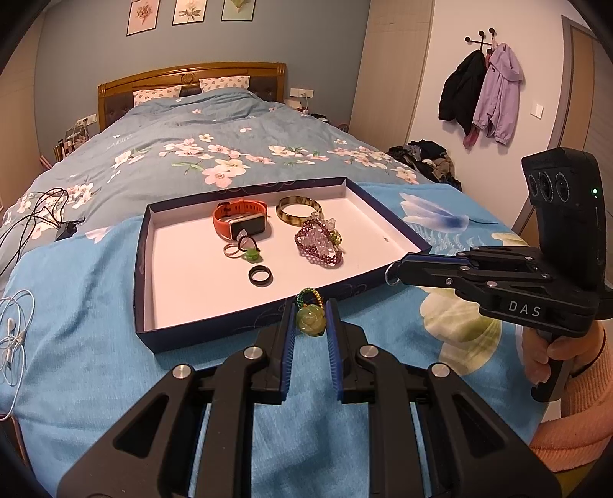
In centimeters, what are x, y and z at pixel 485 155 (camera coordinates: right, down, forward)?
(121.0, -62.7, 119.4)

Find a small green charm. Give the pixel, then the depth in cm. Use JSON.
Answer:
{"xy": [251, 253], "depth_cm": 23.4}

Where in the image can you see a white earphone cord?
[13,333]

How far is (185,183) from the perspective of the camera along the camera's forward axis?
44.6 centimetres

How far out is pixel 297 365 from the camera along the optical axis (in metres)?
0.160

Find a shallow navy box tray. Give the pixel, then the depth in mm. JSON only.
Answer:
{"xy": [199, 326], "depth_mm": 146}

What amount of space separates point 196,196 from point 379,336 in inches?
10.37

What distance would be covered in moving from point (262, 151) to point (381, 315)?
752mm

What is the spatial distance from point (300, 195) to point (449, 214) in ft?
0.915

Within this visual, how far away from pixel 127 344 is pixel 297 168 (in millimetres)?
578

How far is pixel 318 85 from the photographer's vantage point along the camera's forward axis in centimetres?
204.1

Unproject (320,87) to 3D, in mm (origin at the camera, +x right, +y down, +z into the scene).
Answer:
(117, -1667, 2061)

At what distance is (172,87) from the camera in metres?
1.369

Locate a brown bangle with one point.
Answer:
[299, 209]

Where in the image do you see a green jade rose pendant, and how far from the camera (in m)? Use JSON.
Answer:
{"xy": [310, 322], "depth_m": 0.120}

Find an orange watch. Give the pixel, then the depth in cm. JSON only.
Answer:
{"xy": [241, 220], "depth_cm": 24.6}

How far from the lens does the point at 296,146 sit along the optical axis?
88.7cm

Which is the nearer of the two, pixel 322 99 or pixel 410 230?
pixel 410 230

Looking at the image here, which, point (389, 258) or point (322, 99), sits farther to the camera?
point (322, 99)

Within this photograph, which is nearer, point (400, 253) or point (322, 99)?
point (400, 253)

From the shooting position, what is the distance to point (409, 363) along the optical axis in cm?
16.8

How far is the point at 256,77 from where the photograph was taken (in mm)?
1665

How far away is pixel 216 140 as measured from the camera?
778 millimetres
